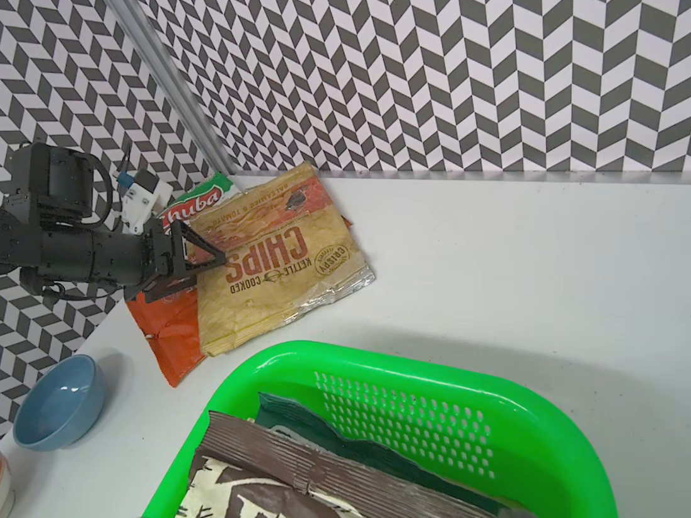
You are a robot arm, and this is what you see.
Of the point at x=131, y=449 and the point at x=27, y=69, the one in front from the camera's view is the point at x=131, y=449.
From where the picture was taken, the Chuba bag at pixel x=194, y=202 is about 72.5 cm away.
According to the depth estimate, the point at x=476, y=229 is 49.3 cm from the camera.
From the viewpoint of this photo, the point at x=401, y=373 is 28.9 cm away.
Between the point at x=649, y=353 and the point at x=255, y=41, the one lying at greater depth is the point at x=255, y=41.
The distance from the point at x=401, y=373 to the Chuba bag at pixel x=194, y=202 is 55.7 cm.
